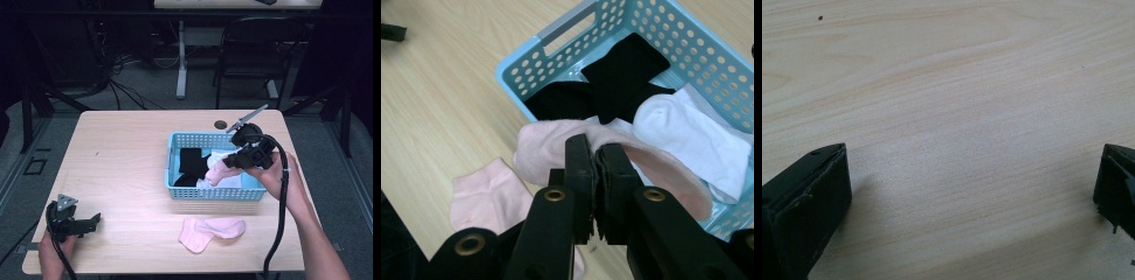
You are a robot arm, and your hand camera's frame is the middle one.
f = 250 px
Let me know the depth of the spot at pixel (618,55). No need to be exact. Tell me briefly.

It's 342 mm away.

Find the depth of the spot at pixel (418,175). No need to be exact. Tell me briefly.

322 mm or so.

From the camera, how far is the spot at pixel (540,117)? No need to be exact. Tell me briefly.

Roughly 325 mm.

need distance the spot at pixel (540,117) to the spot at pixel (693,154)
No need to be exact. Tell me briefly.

My estimate is 189 mm.

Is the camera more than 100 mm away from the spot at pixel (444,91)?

Yep

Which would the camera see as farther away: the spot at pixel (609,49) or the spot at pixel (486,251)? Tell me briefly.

My answer is the spot at pixel (609,49).

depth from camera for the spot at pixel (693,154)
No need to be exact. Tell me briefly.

292 mm or so.

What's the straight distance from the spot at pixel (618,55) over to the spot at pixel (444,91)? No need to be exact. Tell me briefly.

It's about 245 mm.

